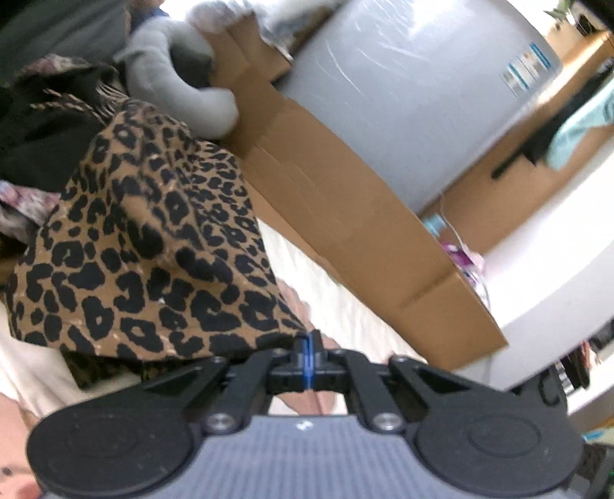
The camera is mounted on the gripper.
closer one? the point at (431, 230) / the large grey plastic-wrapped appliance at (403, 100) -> large grey plastic-wrapped appliance at (403, 100)
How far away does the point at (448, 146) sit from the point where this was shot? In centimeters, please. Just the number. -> 48.1
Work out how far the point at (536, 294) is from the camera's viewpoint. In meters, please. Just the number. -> 0.482
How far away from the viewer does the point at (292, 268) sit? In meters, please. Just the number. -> 0.504
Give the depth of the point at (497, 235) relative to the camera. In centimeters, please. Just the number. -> 73.0
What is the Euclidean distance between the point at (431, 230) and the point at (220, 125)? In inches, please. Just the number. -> 19.8
